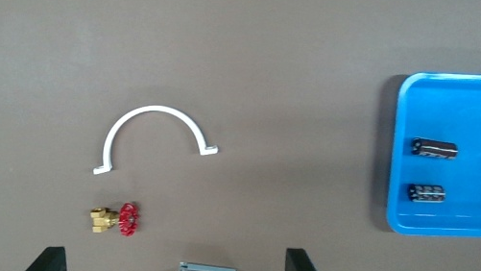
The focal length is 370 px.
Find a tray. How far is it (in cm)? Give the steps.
Position in the image: (455, 109)
Endpoints: (444, 234), (449, 74)
Size in pixels = sqrt((449 - 444)**2 + (234 - 74)**2) = 160 px
True size ~ 26.1 cm
Distance = focal length * true size / size in pixels = 370 * 26.1 / 160 = 60.4 cm
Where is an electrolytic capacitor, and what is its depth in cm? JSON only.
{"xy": [422, 147], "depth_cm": 59.2}
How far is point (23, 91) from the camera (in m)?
0.598
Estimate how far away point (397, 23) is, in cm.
59.9
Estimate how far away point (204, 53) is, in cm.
59.7
